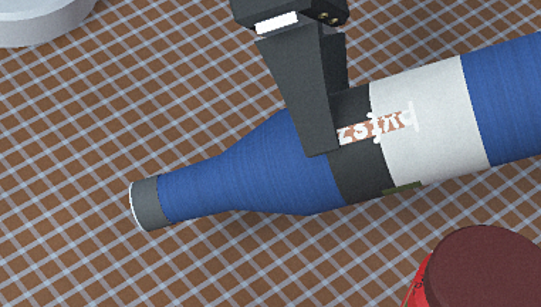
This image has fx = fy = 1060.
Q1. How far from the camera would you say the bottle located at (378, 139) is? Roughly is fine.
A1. ~54 centimeters

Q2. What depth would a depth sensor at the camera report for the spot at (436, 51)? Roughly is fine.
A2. ~82 centimeters

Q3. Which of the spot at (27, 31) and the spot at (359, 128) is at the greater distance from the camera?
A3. the spot at (27, 31)

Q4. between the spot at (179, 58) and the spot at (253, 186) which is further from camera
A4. the spot at (179, 58)

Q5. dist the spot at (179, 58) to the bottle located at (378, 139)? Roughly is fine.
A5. ~27 centimeters

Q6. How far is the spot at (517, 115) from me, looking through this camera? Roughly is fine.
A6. ~52 centimeters

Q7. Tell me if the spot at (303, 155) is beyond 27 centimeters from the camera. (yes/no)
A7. yes

